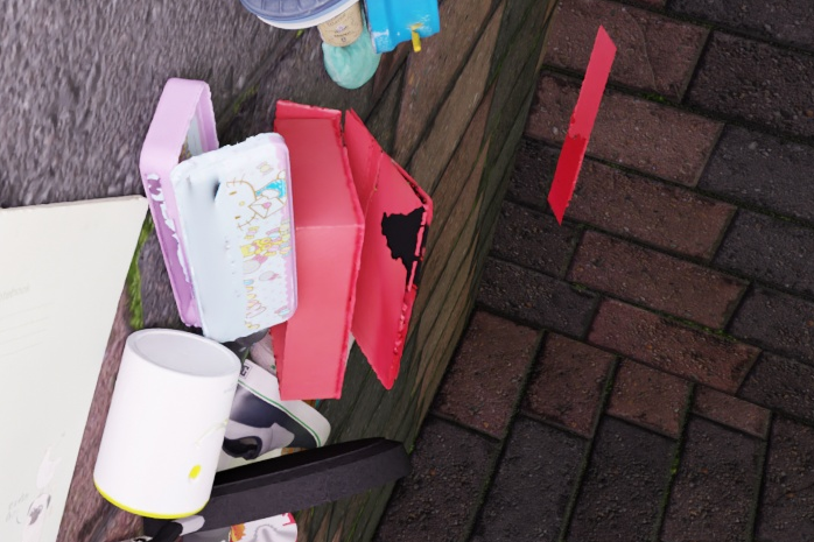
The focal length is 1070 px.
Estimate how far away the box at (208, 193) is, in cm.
70.2
